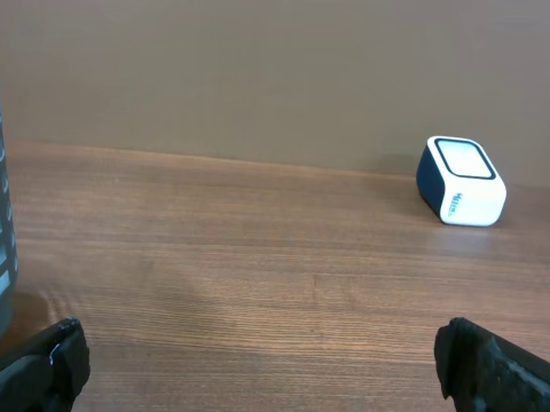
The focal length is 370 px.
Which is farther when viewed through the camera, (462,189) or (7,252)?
(462,189)

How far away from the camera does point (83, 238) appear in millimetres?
394

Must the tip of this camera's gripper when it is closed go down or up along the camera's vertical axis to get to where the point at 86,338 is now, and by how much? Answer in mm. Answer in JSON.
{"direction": "down", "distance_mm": 70}

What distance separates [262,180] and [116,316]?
31.0cm

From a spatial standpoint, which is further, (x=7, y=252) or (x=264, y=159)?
(x=264, y=159)

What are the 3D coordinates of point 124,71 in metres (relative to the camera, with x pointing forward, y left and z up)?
(0.546, 0.224, 0.200)

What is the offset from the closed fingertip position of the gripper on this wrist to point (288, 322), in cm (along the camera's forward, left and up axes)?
(23.4, -1.4, -6.9)

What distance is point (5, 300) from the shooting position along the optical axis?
263 millimetres

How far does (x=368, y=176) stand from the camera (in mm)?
620

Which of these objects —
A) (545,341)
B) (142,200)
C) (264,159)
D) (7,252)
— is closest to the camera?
(7,252)

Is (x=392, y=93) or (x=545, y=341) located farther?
(x=392, y=93)

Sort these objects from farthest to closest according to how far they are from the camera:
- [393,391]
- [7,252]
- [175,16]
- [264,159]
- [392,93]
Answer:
[264,159]
[392,93]
[175,16]
[393,391]
[7,252]

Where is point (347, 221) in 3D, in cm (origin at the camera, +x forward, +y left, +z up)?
(49.1, -9.5, -2.0)

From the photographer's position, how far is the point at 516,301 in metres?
0.392

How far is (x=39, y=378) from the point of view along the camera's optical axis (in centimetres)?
7.6

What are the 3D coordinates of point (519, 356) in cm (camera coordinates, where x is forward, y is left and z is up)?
(7.3, -4.8, -2.9)

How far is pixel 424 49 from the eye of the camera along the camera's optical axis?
0.543 m

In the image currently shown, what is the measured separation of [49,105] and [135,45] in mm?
172

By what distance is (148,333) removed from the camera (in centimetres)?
30.0

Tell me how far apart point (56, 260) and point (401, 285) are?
0.350 metres

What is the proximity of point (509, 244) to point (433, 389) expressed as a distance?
28.8 centimetres

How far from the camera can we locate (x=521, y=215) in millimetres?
567

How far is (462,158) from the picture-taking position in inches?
20.80

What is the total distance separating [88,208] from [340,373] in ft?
1.117

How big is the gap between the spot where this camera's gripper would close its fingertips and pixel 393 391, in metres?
0.234

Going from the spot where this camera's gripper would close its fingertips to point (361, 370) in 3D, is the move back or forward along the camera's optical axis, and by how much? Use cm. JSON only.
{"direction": "forward", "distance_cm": 20.0}

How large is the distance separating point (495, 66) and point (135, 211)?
556 millimetres
